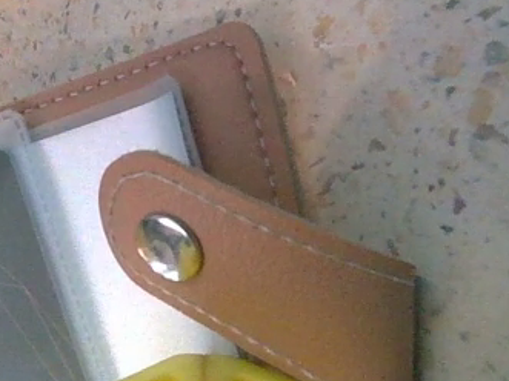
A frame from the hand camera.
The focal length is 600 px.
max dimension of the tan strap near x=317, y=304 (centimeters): 4.3
